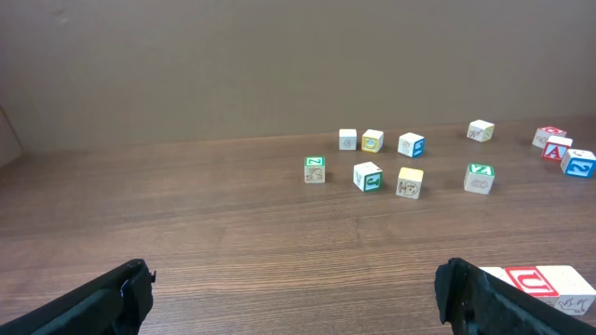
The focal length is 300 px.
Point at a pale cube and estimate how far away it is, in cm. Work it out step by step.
Location: (411, 176)
Opposite edges: (407, 197), (412, 168)
Apparent span = sqrt((412 - 407)^2 + (197 - 168)^2) = 29 px
Physical span: about 4.1 cm
Depth = focal length * physical span / apparent span = 300 * 4.1 / 29 = 42.4 cm
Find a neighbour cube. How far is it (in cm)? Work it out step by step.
Location: (367, 171)
Opposite edges: (368, 162), (368, 191)
Apparent span = 191 - 162 = 29 px
Physical span: about 4.2 cm
Depth = focal length * physical span / apparent span = 300 * 4.2 / 29 = 43.4 cm
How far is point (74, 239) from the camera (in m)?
0.376
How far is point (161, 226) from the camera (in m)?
0.388
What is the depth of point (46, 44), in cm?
52.9
